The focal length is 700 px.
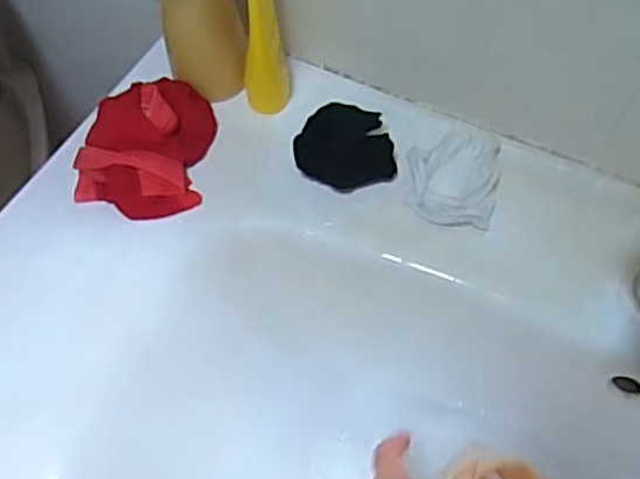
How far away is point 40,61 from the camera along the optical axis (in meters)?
0.887

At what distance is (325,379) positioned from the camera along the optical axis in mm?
583

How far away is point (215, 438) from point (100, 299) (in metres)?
0.141

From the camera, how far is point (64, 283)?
1.784ft

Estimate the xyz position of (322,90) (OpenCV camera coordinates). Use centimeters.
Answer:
(0.2, -13.6, 64.6)

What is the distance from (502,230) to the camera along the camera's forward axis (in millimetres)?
585

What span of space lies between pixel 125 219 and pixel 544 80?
1.166 feet

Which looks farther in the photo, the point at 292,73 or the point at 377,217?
the point at 292,73

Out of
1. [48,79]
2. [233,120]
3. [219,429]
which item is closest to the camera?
[219,429]

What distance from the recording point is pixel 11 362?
20.17 inches

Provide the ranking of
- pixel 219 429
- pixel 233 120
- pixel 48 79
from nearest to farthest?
pixel 219 429
pixel 233 120
pixel 48 79

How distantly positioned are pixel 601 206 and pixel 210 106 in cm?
34.2

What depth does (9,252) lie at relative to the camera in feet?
1.796

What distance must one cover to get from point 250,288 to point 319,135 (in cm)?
13.9

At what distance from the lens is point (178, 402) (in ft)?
1.778

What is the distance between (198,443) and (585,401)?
31.1 cm

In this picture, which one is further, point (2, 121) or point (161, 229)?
point (2, 121)

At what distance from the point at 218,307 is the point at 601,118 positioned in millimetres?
333

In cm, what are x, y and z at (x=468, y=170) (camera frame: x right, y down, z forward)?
(11.4, -5.3, 54.4)

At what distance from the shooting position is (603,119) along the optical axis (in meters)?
0.543

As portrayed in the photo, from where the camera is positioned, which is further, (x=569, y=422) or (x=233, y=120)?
(x=233, y=120)

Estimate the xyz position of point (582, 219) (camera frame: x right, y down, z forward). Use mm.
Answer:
(213, -16, 575)

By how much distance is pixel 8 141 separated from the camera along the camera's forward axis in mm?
913
